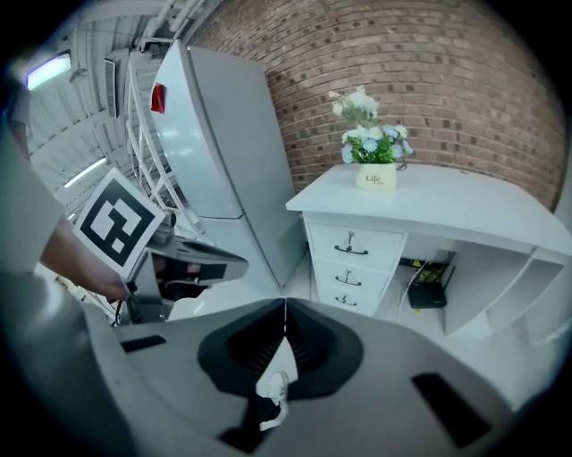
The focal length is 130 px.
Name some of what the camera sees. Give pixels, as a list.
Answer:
- black box (428,295)

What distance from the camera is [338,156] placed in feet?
2.427

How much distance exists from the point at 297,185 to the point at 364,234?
0.741 metres

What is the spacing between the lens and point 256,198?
2.162 ft

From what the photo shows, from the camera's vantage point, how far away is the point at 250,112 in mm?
531

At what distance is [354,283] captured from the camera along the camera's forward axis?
517mm

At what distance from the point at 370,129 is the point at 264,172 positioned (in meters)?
0.529

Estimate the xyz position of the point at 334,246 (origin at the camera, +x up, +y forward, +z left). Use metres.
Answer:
(-0.062, 0.458, -0.167)

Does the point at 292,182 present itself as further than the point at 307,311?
Yes

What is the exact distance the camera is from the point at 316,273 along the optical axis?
2.021 ft

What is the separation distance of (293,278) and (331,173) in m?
0.798

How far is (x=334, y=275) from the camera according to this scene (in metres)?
0.555

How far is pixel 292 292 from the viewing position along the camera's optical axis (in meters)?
0.929

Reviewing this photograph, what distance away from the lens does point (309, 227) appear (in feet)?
1.554

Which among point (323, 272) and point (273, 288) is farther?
point (273, 288)

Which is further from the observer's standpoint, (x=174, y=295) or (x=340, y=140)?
(x=340, y=140)

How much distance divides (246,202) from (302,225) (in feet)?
2.057

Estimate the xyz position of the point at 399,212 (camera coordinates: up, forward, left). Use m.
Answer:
(0.035, 0.239, -0.238)
